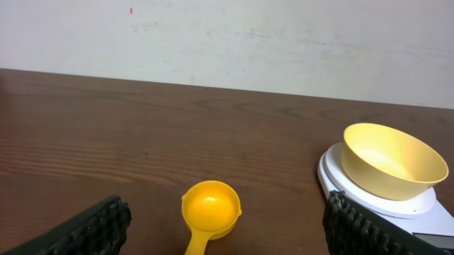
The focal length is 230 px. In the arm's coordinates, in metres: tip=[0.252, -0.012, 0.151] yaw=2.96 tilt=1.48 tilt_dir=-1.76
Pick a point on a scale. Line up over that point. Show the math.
Scale: pixel (418, 214)
Spot straight below the gripper: below the picture
Offset right in the picture ≈ 0.246 m
Offset up in the picture ≈ 0.117 m
Picture right, in the arm's axes = (cos(yaw), sin(yaw)) = (cos(2.96), sin(2.96)) = (-0.984, 0.181)
Picture up, in the arm's axes = (-sin(yaw), cos(yaw)) = (-0.181, -0.984)
Move = offset right * picture right + offset up * picture up = 0.246 * (-0.984, 0.181) + 0.117 * (-0.181, -0.984) = (-0.263, -0.071) m
Target = tip + move = (0.252, -0.012) + (-0.263, -0.071) = (-0.011, -0.083) m
Length of the move = sqrt((-0.263)^2 + (-0.071)^2) = 0.272 m
Lined up to begin with (within 0.02 m)? 0.272 >= 0.02, so no
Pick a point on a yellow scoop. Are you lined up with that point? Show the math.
Yellow scoop: pixel (210, 205)
Spot straight below the gripper: below the picture
Offset right in the picture ≈ -0.005 m
Offset up in the picture ≈ 0.127 m
Picture right, in the arm's axes = (cos(yaw), sin(yaw)) = (cos(2.96), sin(2.96)) = (-0.984, 0.181)
Picture up, in the arm's axes = (-sin(yaw), cos(yaw)) = (-0.181, -0.984)
Move = offset right * picture right + offset up * picture up = -0.005 * (-0.984, 0.181) + 0.127 * (-0.181, -0.984) = (-0.018, -0.126) m
Target = tip + move = (0.252, -0.012) + (-0.018, -0.126) = (0.234, -0.138) m
Length of the move = sqrt((-0.018)^2 + (-0.126)^2) = 0.127 m
Lined up (within 0.02 m)? 0.127 >= 0.02, so no
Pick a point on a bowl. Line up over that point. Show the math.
Bowl: pixel (393, 165)
Spot straight below the gripper: below the picture
Offset right in the picture ≈ 0.254 m
Offset up in the picture ≈ 0.192 m
Picture right, in the arm's axes = (cos(yaw), sin(yaw)) = (cos(2.96), sin(2.96)) = (-0.984, 0.181)
Picture up, in the arm's axes = (-sin(yaw), cos(yaw)) = (-0.181, -0.984)
Move = offset right * picture right + offset up * picture up = 0.254 * (-0.984, 0.181) + 0.192 * (-0.181, -0.984) = (-0.285, -0.143) m
Target = tip + move = (0.252, -0.012) + (-0.285, -0.143) = (-0.033, -0.155) m
Length of the move = sqrt((-0.285)^2 + (-0.143)^2) = 0.319 m
Lined up to begin with (within 0.02 m)? 0.319 >= 0.02, so no
